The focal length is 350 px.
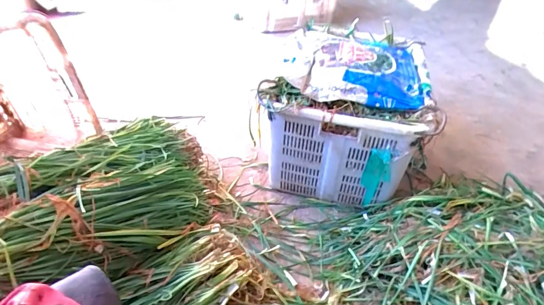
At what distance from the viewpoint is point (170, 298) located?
75.8 cm

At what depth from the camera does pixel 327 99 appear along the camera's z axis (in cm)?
90.6

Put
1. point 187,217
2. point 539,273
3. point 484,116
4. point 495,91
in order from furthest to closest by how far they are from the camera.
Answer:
point 495,91 > point 484,116 > point 187,217 > point 539,273

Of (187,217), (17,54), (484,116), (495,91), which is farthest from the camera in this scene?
(495,91)

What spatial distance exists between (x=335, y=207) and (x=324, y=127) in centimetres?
30.7

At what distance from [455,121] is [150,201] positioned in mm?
1192

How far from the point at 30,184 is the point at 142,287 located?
1.115ft

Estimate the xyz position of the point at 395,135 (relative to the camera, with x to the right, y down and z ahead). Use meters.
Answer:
(0.306, -0.042, 0.871)

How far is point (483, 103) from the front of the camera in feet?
4.881

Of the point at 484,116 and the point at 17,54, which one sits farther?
the point at 484,116

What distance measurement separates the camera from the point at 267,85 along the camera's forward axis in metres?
0.927

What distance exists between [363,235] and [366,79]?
0.419 m

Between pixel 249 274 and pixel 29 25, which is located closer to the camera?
pixel 249 274

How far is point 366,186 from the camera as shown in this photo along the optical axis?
100.3 cm

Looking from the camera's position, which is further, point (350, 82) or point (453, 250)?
point (350, 82)

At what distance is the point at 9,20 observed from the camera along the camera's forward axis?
2.901 feet

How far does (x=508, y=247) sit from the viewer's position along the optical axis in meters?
0.749

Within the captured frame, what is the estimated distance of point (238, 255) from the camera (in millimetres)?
891

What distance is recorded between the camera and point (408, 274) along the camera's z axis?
0.798 m

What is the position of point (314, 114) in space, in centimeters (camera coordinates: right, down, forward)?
(10.6, -9.7, 88.7)

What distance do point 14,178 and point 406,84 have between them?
996 mm

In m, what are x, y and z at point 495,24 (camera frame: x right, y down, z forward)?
(1.425, -0.819, 2.245)

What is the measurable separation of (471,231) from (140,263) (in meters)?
0.764
